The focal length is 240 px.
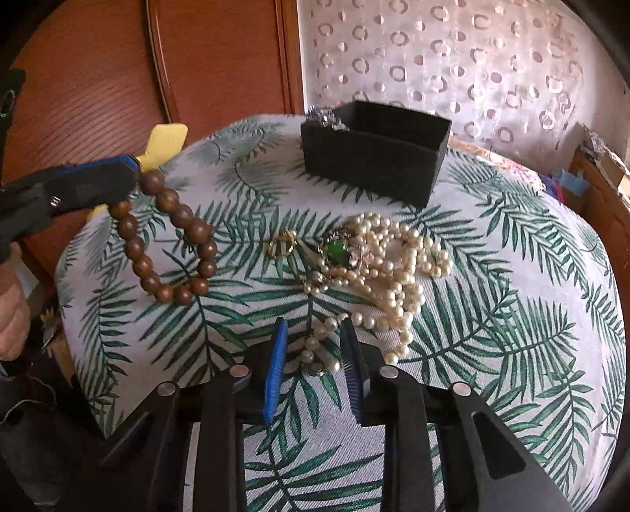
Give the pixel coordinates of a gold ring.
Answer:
(282, 244)

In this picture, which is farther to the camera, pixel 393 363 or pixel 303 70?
pixel 303 70

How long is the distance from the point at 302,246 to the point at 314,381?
0.096 m

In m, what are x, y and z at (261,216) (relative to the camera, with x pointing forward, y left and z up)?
(0.201, 0.045, 0.042)

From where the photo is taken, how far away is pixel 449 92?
127.6 centimetres

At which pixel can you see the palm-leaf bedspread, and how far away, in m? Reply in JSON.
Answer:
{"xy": [512, 315], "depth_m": 0.123}

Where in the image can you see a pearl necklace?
[390,264]

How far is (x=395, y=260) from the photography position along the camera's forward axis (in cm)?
15.6

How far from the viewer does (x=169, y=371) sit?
0.119m

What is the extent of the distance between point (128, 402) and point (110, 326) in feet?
0.227

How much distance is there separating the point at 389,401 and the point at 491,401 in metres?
0.086

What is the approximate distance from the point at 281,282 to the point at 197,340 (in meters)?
0.066

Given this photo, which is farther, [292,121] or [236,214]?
[292,121]

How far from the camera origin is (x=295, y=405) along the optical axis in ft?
0.351

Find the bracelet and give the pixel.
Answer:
(169, 240)

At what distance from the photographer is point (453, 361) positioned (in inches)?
4.41

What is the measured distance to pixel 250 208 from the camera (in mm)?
210

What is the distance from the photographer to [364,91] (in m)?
1.650

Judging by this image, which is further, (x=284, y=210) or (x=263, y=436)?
(x=284, y=210)

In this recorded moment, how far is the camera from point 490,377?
0.102 metres

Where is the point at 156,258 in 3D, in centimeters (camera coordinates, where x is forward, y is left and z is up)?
(18.1, 13.9, 0.6)

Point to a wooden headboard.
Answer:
(197, 59)
